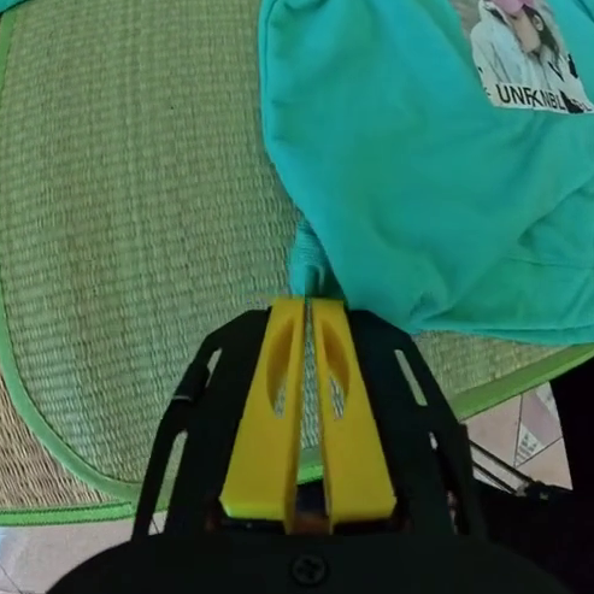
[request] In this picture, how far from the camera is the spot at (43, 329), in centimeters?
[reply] 18.5
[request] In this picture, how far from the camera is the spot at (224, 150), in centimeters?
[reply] 21.7
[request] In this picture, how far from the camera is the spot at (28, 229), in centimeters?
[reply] 18.1
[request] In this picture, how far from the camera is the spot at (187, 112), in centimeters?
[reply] 20.8
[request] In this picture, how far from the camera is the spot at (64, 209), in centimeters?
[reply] 18.7
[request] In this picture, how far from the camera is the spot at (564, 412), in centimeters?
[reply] 51.5
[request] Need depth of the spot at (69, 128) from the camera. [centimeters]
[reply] 18.4
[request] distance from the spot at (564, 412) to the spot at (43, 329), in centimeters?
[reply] 79.3
